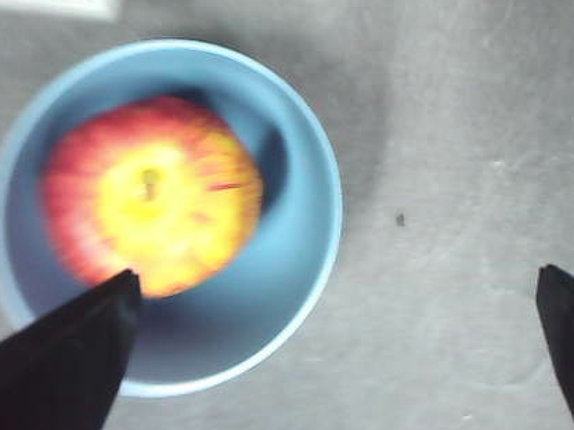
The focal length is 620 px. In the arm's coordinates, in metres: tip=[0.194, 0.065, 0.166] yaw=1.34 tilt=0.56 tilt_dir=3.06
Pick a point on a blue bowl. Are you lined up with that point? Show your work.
Blue bowl: pixel (288, 307)
Where the gripper would land: (368, 267)
Gap right in the image ≈ -0.026 m
Gap up in the image ≈ -0.012 m
Image right, in the arm's axes = (cos(yaw), sin(yaw)) = (cos(1.34), sin(1.34)) = (0.229, 0.973)
Image up, in the arm's axes = (-sin(yaw), cos(yaw)) = (-0.973, 0.229)
Move = gap right * image right + gap up * image up = -0.026 * (0.229, 0.973) + (-0.012) * (-0.973, 0.229) = (0.006, -0.028) m
New position = tip + move = (0.194, 0.065) + (0.006, -0.028) = (0.200, 0.037) m
Length of the move = sqrt(0.006^2 + (-0.028)^2) = 0.029 m
Lined up (within 0.02 m)? 0.029 >= 0.02, so no
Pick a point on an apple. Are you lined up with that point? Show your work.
Apple: pixel (155, 194)
Where the gripper would land: (368, 267)
Gap right in the image ≈ -0.070 m
Gap up in the image ≈ 0.025 m
Image right, in the arm's axes = (cos(yaw), sin(yaw)) = (cos(1.34), sin(1.34)) = (0.229, 0.973)
Image up, in the arm's axes = (-sin(yaw), cos(yaw)) = (-0.973, 0.229)
Move = gap right * image right + gap up * image up = -0.070 * (0.229, 0.973) + 0.025 * (-0.973, 0.229) = (-0.040, -0.062) m
New position = tip + move = (0.194, 0.065) + (-0.040, -0.062) = (0.154, 0.003) m
Length of the move = sqrt((-0.040)^2 + (-0.062)^2) = 0.074 m
Lined up (within 0.02 m)? 0.074 >= 0.02, so no
